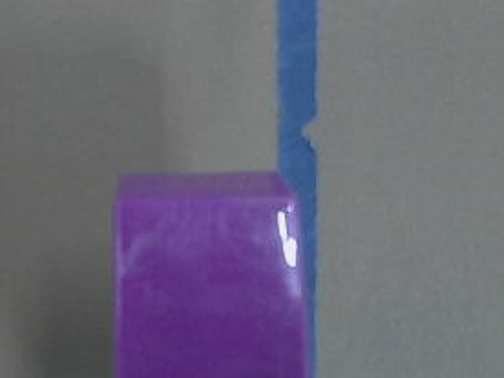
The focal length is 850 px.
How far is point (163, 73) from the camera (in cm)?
20.9
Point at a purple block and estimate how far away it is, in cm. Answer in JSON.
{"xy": [212, 304], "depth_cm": 13.5}
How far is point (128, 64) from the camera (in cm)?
20.8
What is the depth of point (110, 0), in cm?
20.7
